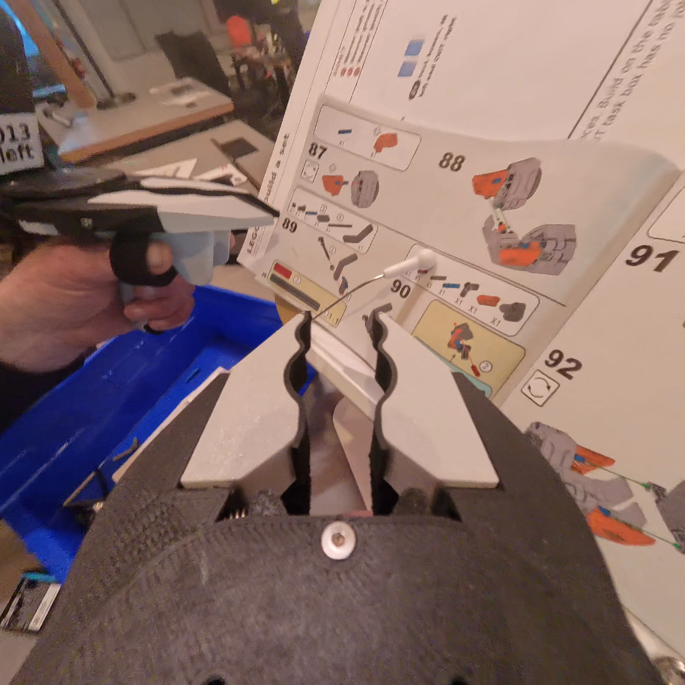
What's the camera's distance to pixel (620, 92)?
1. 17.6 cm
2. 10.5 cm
2.
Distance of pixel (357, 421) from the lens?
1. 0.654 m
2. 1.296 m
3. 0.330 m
3.
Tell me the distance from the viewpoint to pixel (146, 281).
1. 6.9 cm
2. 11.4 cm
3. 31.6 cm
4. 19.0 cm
4.
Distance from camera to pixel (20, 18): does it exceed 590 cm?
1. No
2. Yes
1.
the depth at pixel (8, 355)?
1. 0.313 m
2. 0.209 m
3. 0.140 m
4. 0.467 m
2.
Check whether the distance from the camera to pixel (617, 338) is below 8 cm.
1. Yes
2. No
2.
